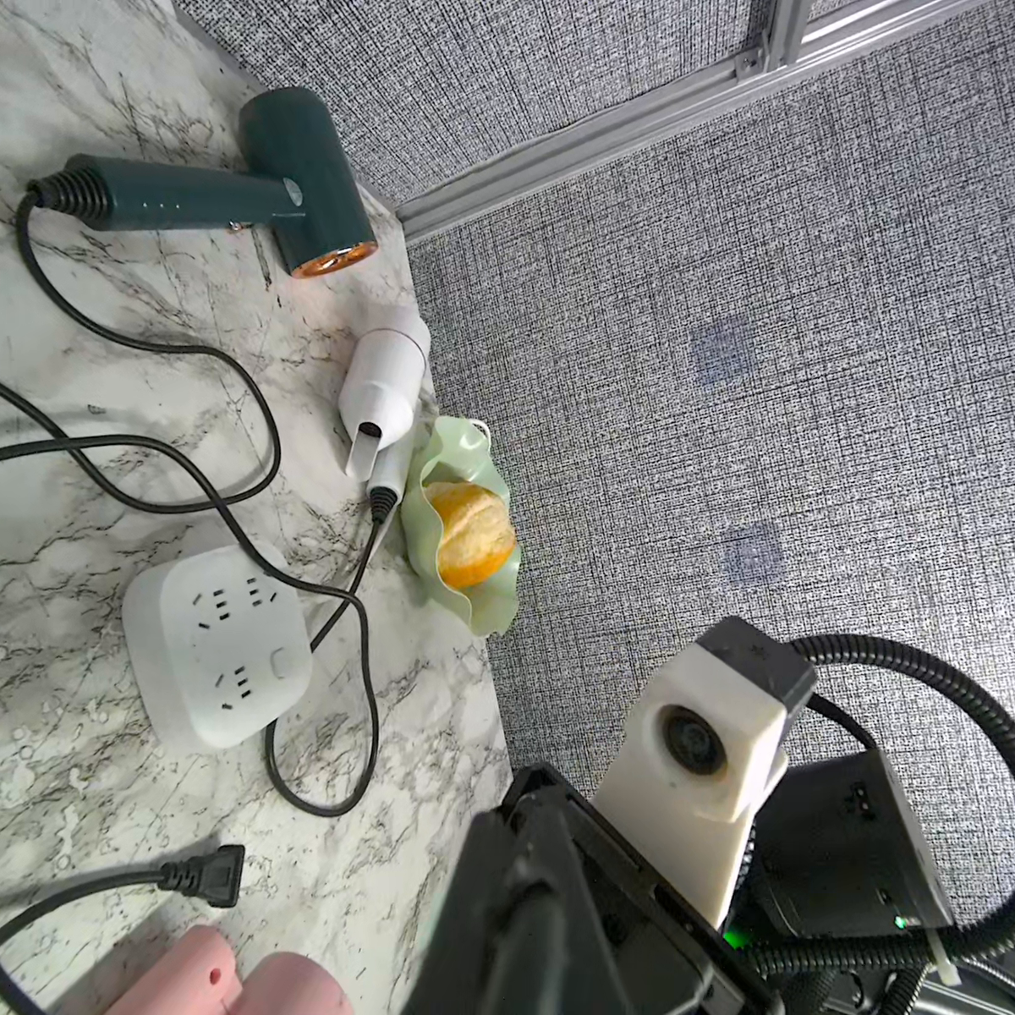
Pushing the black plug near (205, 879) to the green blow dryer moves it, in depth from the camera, farther
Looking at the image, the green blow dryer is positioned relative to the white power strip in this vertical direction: up.
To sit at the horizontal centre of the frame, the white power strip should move right.
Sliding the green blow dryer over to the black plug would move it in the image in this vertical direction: down.
